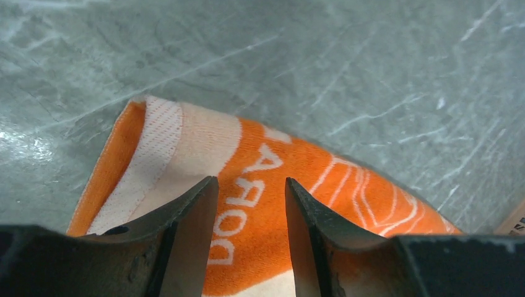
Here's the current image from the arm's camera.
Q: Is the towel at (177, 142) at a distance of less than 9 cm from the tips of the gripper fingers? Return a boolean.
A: True
